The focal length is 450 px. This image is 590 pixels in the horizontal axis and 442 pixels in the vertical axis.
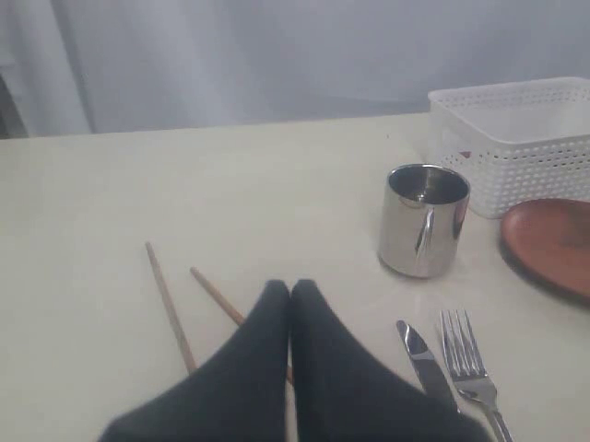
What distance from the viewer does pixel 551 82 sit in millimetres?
587

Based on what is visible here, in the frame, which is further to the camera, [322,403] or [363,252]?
[363,252]

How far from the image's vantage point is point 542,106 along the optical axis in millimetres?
602

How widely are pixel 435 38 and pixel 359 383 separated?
32.44 inches

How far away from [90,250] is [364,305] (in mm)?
259

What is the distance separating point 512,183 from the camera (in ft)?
1.494

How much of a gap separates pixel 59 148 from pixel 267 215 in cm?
32.3

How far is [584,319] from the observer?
0.354 meters

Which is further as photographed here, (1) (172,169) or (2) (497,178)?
(1) (172,169)

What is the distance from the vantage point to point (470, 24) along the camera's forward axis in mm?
787

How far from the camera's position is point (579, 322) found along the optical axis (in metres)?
0.352

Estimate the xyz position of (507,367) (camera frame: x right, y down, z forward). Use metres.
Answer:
(0.149, 0.116, 0.318)

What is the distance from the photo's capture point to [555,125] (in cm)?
60.6

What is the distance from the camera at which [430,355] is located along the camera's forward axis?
326mm

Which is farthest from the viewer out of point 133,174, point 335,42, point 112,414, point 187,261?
point 335,42

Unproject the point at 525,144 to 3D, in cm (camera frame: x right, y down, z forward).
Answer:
(21.8, -5.3, 43.0)

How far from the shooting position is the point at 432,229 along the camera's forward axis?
14.29 inches

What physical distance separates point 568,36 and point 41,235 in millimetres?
875

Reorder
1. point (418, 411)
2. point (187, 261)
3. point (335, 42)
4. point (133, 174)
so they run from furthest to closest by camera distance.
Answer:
point (335, 42)
point (133, 174)
point (187, 261)
point (418, 411)

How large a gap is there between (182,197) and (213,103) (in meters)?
0.364

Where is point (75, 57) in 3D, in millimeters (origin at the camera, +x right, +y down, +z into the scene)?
(-364, -239, 764)

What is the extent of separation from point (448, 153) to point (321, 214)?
0.168 meters
